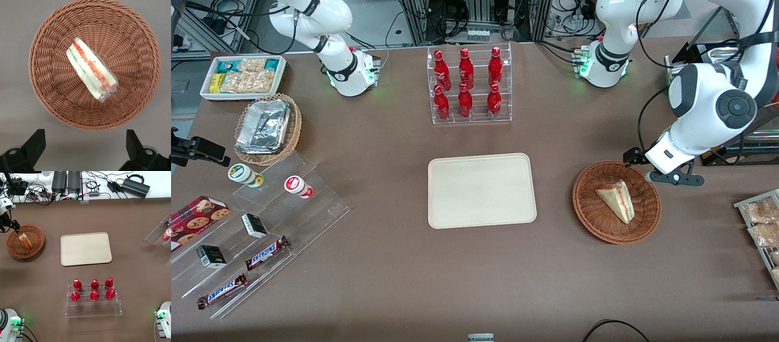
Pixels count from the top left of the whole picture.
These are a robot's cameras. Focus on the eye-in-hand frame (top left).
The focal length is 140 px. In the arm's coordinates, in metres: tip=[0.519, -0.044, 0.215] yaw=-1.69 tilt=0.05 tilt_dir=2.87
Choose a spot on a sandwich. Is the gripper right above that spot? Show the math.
Sandwich: pixel (91, 73)
Where the gripper would land: (92, 90)
Gap right in the picture: about 0.002 m
Gap up in the picture: about 0.057 m
Picture right, in the arm's axes = (cos(yaw), sin(yaw)) = (cos(-1.69), sin(-1.69)) = (-0.119, -0.993)
Picture up, in the arm's axes = (-sin(yaw), cos(yaw)) = (0.993, -0.119)
Move = gap right * picture right + gap up * picture up = 0.002 * (-0.119, -0.993) + 0.057 * (0.993, -0.119) = (0.056, -0.009) m
New position = tip + move = (0.519, -0.044) + (0.056, -0.009) = (0.575, -0.053) m
Distance to move = sqrt(0.056^2 + (-0.009)^2) = 0.057 m
Lined up (within 0.02 m)? 0.057 >= 0.02, so no
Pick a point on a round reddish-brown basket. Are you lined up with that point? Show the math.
Round reddish-brown basket: pixel (135, 42)
Where the gripper would land: (92, 90)
Gap right in the picture: about 0.104 m
Gap up in the picture: about 0.117 m
Picture right, in the arm's axes = (cos(yaw), sin(yaw)) = (cos(-1.69), sin(-1.69)) = (-0.119, -0.993)
Picture up, in the arm's axes = (-sin(yaw), cos(yaw)) = (0.993, -0.119)
Move = gap right * picture right + gap up * picture up = 0.104 * (-0.119, -0.993) + 0.117 * (0.993, -0.119) = (0.104, -0.117) m
New position = tip + move = (0.519, -0.044) + (0.104, -0.117) = (0.623, -0.161) m
Distance to move = sqrt(0.104^2 + (-0.117)^2) = 0.157 m
Lined up (within 0.02 m)? 0.157 >= 0.02, so no
